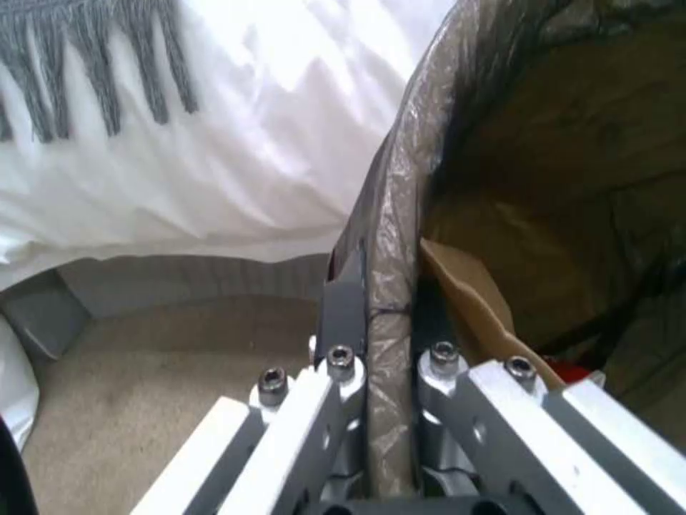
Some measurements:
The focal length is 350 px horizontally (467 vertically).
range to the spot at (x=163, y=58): 36.1 centimeters
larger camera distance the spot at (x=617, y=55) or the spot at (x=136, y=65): the spot at (x=136, y=65)
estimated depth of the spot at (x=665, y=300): 22.3 centimeters
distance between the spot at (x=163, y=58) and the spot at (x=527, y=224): 36.1 centimeters
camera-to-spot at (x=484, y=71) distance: 13.4 centimeters
